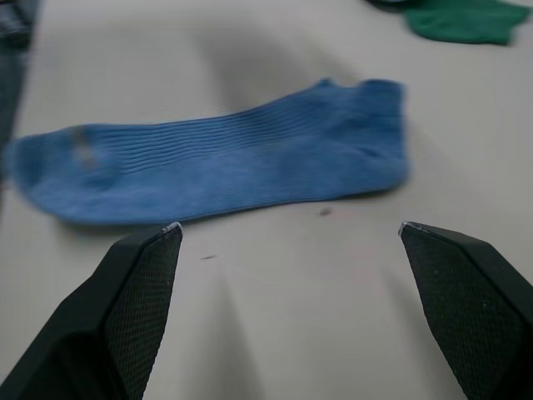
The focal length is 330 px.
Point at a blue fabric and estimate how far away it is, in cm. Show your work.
Pixel: (326, 142)
Opposite edges: (24, 194), (401, 126)
Apparent size = √((401 - 24)² + (194 - 126)²) = 383 px
Physical size ≈ 20.5 cm
Distance from the camera = focal length × physical size / apparent size = 330 × 20.5 / 383 = 17.7 cm
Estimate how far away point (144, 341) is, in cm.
7.1
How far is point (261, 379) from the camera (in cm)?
11.3
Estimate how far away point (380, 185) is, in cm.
16.8
